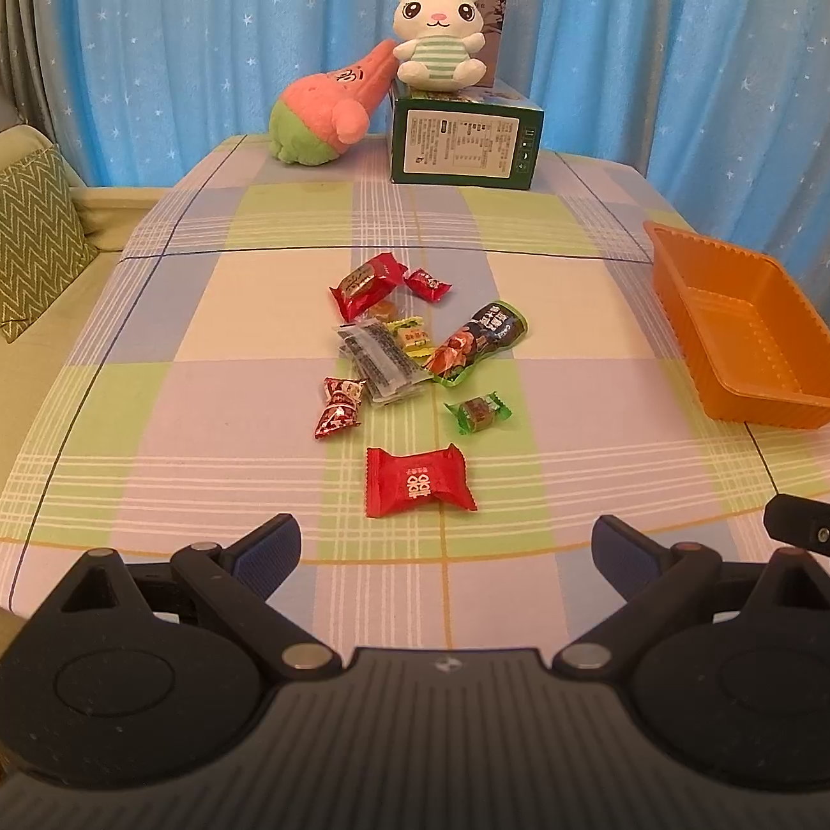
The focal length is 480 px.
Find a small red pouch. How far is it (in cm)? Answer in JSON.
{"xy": [340, 408], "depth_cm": 32.7}
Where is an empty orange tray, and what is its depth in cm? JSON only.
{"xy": [757, 338], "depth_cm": 48.0}
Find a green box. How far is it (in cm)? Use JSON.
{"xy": [466, 143], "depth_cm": 58.0}
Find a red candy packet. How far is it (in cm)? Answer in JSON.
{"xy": [419, 487], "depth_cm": 28.8}
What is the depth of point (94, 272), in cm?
95.6
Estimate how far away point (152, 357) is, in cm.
35.8
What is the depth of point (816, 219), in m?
0.821
